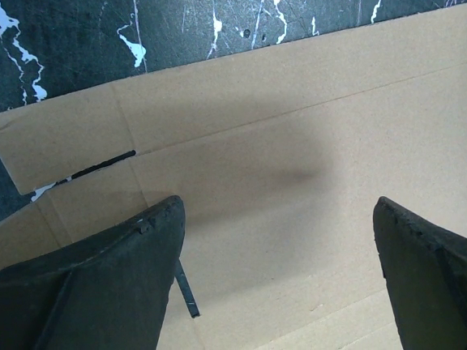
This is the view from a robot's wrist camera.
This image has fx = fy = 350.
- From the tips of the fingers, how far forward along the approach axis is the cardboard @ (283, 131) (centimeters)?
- 2.8 centimeters
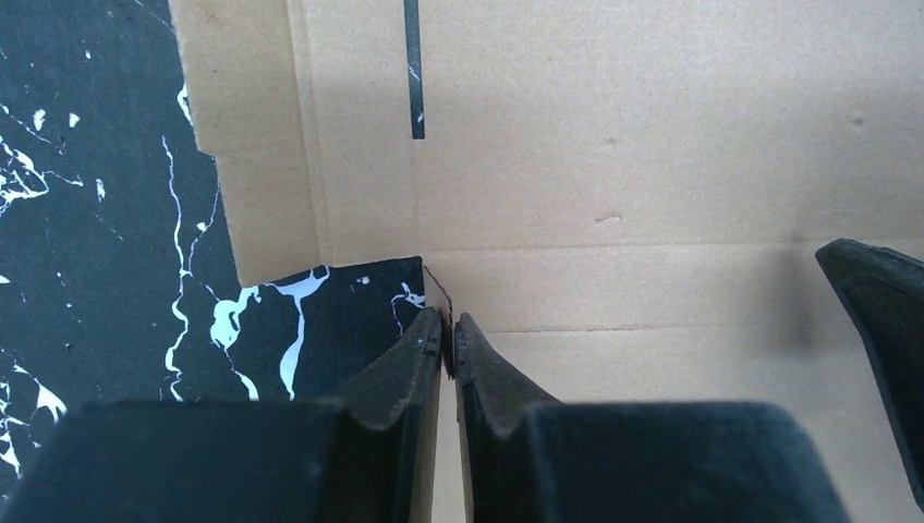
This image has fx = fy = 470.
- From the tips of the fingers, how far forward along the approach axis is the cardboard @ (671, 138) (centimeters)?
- 4.7 centimeters
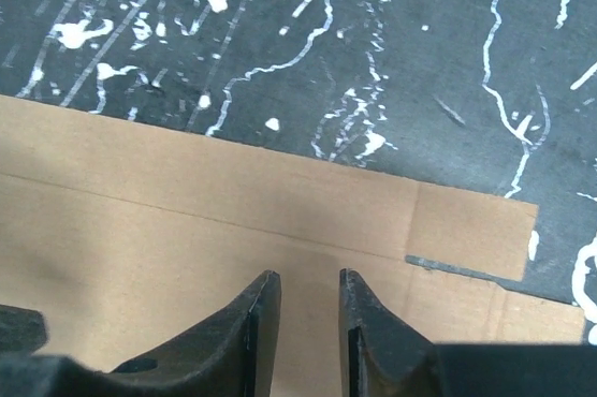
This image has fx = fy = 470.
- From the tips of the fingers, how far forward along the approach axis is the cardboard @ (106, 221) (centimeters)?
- 3.2 centimeters
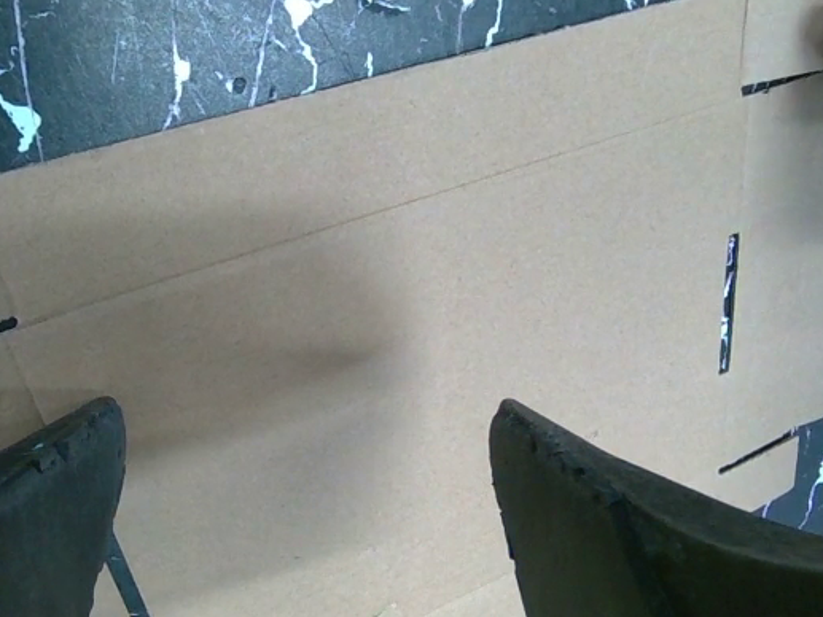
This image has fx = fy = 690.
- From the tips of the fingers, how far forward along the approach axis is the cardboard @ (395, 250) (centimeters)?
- 3.6 centimeters
